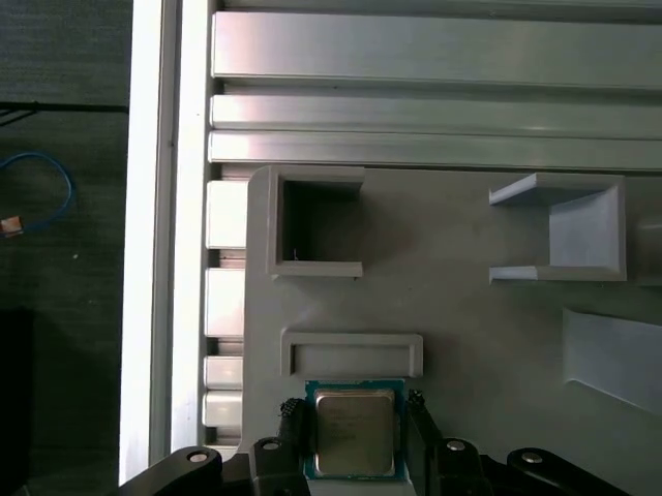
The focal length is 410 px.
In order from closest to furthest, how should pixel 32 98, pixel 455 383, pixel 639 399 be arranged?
pixel 639 399 < pixel 455 383 < pixel 32 98

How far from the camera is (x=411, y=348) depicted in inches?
6.65

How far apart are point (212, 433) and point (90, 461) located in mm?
1083

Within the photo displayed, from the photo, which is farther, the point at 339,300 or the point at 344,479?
the point at 339,300

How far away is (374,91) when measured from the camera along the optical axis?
0.193 m

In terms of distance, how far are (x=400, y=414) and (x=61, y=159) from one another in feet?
3.904

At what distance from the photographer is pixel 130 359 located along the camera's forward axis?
0.185 meters

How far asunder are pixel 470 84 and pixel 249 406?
178 mm

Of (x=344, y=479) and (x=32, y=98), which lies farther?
(x=32, y=98)

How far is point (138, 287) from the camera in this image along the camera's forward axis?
0.185 m

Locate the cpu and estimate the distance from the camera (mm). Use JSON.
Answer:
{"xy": [353, 432], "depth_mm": 150}

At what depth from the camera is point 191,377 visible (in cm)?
18.5

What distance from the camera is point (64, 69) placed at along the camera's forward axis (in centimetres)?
106.0

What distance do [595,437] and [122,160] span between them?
3.706ft

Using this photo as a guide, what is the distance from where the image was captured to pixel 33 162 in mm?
1049

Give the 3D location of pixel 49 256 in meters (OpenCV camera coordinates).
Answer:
(-0.715, 0.008, 1.034)

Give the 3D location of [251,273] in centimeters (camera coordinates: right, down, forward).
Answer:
(-3.4, 0.9, 18.1)

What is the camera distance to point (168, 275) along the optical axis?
0.617 ft
